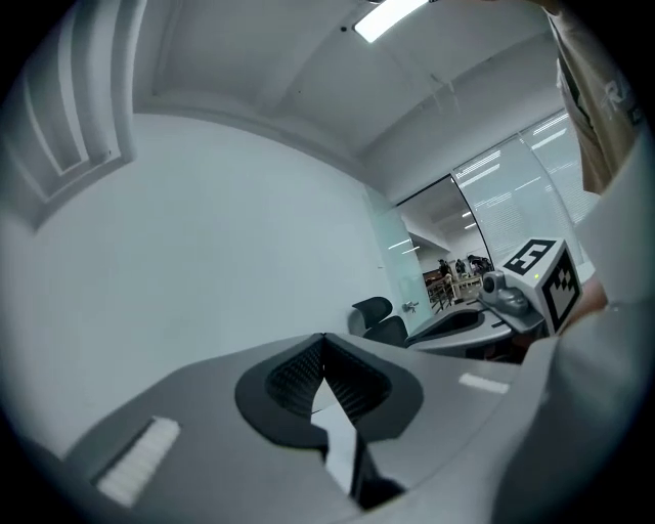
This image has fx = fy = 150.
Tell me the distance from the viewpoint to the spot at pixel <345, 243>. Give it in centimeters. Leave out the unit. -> 116.3
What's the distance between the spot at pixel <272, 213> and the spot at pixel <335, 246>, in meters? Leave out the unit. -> 0.473
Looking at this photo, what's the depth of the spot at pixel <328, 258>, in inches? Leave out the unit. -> 39.4
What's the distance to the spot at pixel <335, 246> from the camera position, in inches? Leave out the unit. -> 42.6
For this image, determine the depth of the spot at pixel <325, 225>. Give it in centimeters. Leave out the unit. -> 108.9
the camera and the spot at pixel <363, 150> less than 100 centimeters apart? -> no
